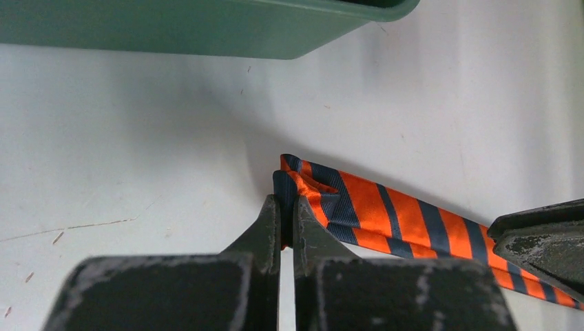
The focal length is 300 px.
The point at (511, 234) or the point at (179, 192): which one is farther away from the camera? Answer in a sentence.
The more distant is the point at (179, 192).
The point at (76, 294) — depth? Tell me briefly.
Looks like 3.2 centimeters.
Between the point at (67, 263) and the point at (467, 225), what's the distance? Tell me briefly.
Approximately 27.8 centimeters.
